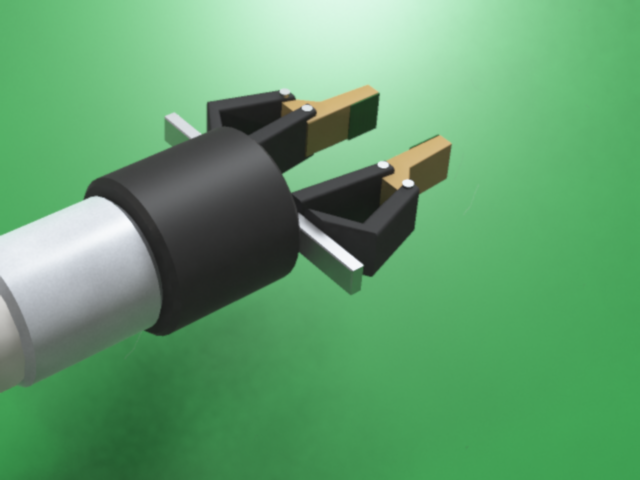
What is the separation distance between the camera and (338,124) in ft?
2.150

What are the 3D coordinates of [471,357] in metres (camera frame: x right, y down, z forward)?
(0.071, 0.055, 0.714)

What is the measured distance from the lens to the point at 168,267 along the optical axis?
556 millimetres

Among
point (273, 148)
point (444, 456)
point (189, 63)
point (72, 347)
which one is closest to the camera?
point (72, 347)

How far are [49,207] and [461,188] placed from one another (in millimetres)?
202

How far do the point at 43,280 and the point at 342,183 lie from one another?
0.435 feet

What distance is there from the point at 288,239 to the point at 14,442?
0.535ft

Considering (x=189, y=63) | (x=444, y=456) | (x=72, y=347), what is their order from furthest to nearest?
1. (x=189, y=63)
2. (x=444, y=456)
3. (x=72, y=347)

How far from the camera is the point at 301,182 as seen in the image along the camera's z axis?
736mm

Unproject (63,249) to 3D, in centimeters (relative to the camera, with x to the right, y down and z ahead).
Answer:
(-9.2, 0.3, 54.4)

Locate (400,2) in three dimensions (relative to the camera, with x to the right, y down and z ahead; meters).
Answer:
(0.042, -0.124, 0.793)

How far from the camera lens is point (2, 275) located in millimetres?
531

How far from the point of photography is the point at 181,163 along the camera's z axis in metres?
0.576

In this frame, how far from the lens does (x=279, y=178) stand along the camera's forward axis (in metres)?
0.583

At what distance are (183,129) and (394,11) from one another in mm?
195

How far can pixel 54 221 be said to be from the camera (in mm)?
555

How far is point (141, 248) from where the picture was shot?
0.555 metres

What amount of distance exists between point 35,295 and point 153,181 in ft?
0.214

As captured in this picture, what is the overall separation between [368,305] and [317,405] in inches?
2.23

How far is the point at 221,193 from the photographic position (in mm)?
570

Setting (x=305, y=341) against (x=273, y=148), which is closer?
(x=273, y=148)
